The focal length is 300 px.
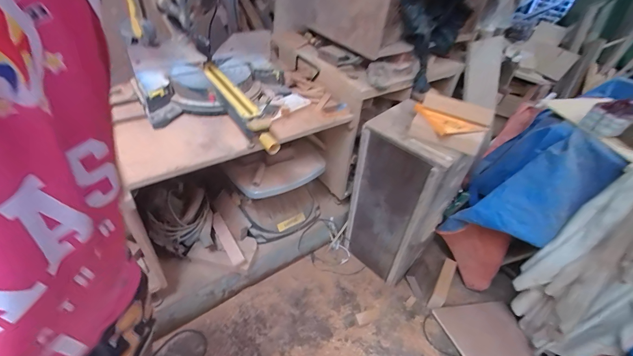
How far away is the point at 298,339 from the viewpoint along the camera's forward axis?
1263 millimetres

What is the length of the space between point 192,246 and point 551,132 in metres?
1.403

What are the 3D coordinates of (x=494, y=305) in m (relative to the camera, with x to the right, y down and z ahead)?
(0.780, 0.562, 1.326)

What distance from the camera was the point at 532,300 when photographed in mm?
1099

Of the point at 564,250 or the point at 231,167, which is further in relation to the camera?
the point at 231,167

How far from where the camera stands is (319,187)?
4.994 ft

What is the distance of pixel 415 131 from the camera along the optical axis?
103.9 centimetres

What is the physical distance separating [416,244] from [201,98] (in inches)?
38.81

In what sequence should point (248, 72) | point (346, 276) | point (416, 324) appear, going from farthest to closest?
1. point (346, 276)
2. point (416, 324)
3. point (248, 72)

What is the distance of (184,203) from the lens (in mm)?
1257

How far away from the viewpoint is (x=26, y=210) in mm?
157

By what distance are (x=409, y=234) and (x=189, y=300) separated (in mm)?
917

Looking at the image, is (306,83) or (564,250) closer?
(564,250)

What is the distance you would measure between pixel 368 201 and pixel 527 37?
1976 mm

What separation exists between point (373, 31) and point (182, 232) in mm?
1033

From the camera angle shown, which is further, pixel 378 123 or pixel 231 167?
pixel 231 167

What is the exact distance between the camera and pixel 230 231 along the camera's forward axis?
1.318 m

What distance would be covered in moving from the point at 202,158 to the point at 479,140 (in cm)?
87.1

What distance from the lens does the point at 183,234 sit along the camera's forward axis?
1189 millimetres

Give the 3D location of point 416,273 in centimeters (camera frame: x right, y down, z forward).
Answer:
(45.6, 43.6, 137.6)

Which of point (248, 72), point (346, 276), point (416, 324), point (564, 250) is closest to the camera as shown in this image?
point (564, 250)

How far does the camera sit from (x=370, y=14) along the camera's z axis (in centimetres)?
99.9

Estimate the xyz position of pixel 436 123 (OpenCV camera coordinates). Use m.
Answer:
(0.400, -0.183, 1.005)
